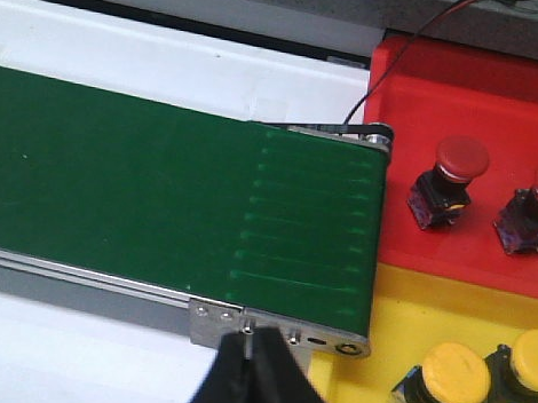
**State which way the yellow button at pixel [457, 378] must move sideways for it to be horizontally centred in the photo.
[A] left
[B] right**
A

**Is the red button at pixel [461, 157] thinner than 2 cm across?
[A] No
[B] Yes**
A

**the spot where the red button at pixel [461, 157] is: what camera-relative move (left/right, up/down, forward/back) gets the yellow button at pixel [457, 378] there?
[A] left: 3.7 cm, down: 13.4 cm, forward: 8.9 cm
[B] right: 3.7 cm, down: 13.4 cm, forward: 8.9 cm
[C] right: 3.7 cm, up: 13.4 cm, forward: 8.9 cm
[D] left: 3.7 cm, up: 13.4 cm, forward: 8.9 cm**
C

